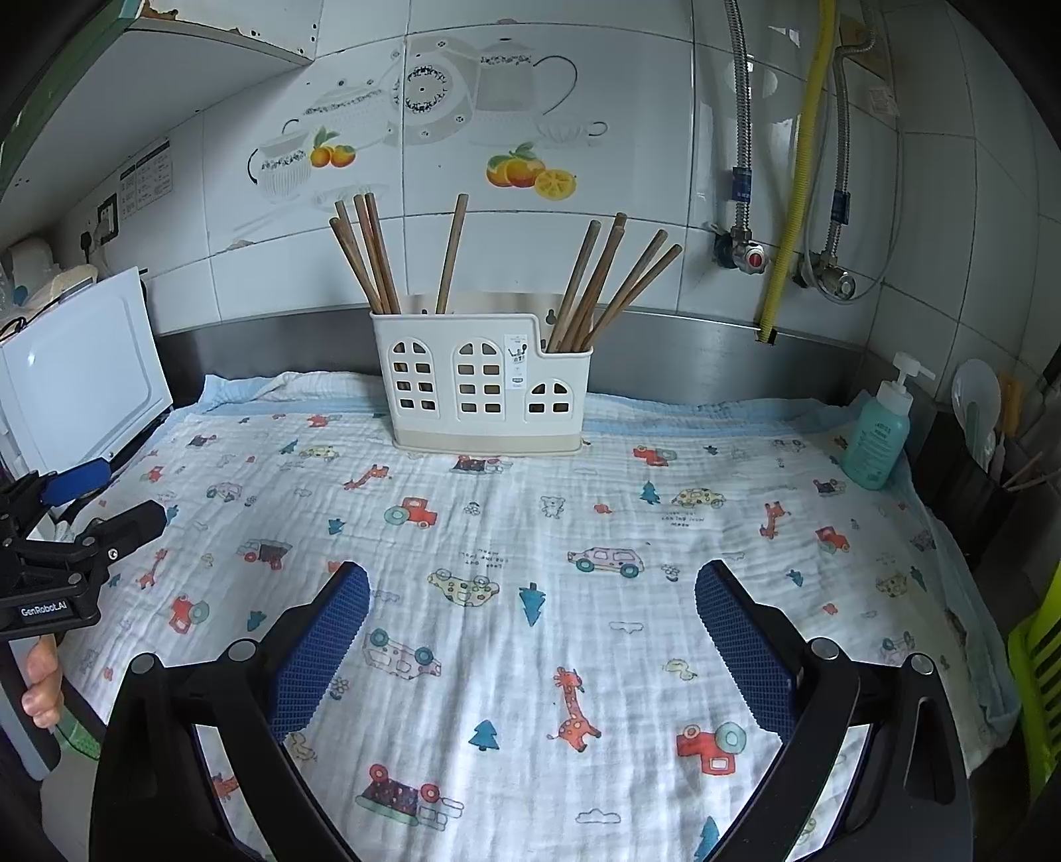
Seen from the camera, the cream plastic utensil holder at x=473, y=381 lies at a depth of 35.1 cm.
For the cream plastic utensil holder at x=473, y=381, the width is 18.6 cm.
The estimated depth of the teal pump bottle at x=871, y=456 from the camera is 34.2 cm.
